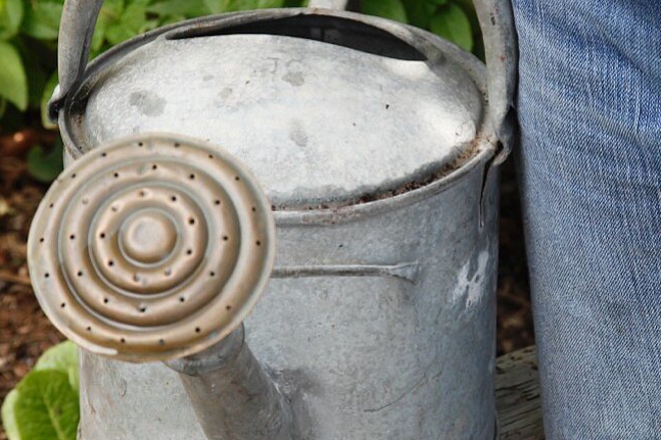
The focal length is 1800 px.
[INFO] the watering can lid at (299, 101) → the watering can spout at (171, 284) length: 217mm
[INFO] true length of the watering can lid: 221mm
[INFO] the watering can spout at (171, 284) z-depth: 796mm
